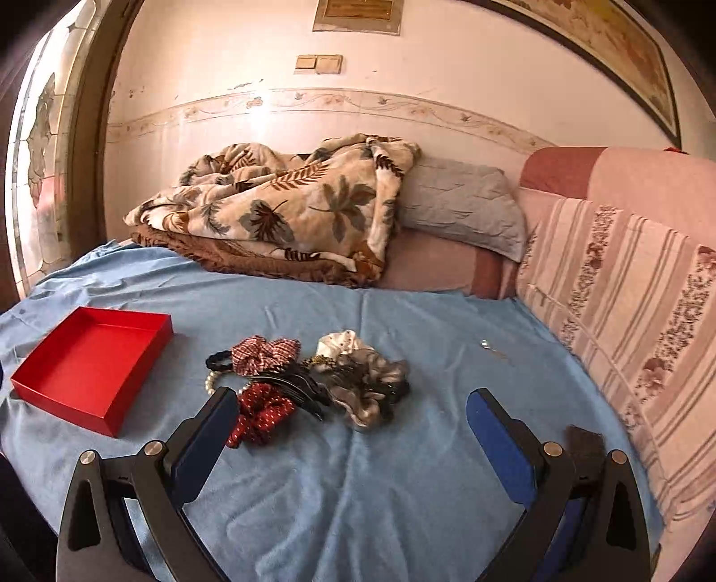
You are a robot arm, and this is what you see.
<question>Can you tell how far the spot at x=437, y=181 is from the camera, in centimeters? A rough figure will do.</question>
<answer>67 cm</answer>
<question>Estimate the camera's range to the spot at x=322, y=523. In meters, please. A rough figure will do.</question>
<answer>0.18 m</answer>
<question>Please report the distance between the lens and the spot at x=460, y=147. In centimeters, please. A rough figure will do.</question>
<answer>80 cm</answer>
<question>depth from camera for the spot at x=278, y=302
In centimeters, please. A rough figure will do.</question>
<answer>55 cm</answer>
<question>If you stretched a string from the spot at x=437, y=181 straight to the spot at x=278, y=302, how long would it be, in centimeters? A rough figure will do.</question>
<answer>52 cm</answer>
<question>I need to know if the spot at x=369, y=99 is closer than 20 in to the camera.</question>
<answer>No</answer>
